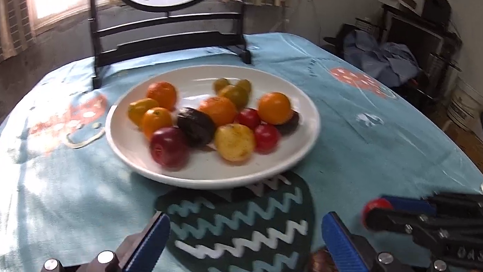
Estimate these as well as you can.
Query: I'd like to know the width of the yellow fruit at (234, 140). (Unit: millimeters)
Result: ~39 millimetres.
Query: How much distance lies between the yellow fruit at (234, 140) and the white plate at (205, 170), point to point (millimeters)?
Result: ~42 millimetres.
